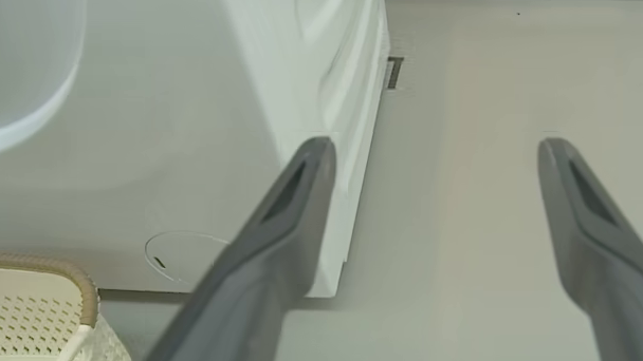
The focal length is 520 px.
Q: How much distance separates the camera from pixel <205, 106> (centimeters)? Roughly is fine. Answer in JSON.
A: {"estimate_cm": 36}
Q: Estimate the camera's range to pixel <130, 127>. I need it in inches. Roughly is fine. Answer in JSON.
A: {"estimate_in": 15}
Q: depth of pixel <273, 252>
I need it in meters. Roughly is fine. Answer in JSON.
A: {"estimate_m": 0.08}
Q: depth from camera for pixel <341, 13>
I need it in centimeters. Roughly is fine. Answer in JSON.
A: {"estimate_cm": 53}
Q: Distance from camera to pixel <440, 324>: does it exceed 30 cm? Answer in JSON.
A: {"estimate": true}
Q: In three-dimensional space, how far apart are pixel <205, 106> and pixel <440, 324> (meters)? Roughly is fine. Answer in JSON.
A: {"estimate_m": 0.32}
